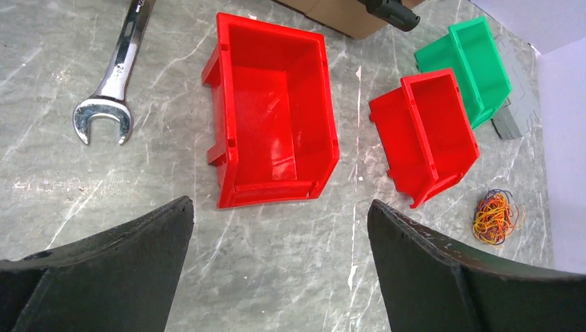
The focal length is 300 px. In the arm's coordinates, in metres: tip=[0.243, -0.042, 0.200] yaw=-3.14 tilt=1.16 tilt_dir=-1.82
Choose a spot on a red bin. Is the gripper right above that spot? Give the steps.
Red bin: pixel (273, 155)
Going straight down, the gripper lands at: (195, 216)
Error right in the image ≈ 0.087 m
Error up in the image ≈ 0.077 m
Image right, in the arm's axes = (cos(yaw), sin(yaw)) = (cos(-3.14), sin(-3.14)) = (-1.000, -0.002)
Image up, in the arm's axes = (-sin(yaw), cos(yaw)) = (0.002, -1.000)
Move = error right × image right + error up × image up = 0.087 × (-1.000, -0.002) + 0.077 × (0.002, -1.000) = (-0.087, -0.077) m
Target = tip + move = (0.243, -0.042) + (-0.087, -0.077) = (0.156, -0.119) m
Distance to move = √((-0.087)² + (-0.077)²) = 0.116 m
Lined up (within 0.02 m)? 0.116 ≥ 0.02, so no
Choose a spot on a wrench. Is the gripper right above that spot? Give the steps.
Wrench: pixel (104, 105)
Going straight down, the gripper lands at: (195, 216)
Error right in the image ≈ -0.094 m
Error up in the image ≈ 0.099 m
Image right, in the arm's axes = (cos(yaw), sin(yaw)) = (cos(-3.14), sin(-3.14)) = (-1.000, -0.002)
Image up, in the arm's axes = (-sin(yaw), cos(yaw)) = (0.002, -1.000)
Move = error right × image right + error up × image up = -0.094 × (-1.000, -0.002) + 0.099 × (0.002, -1.000) = (0.094, -0.099) m
Target = tip + move = (0.243, -0.042) + (0.094, -0.099) = (0.337, -0.141) m
Distance to move = √(0.094² + (-0.099)²) = 0.137 m
Lined up (within 0.02 m)? 0.137 ≥ 0.02, so no
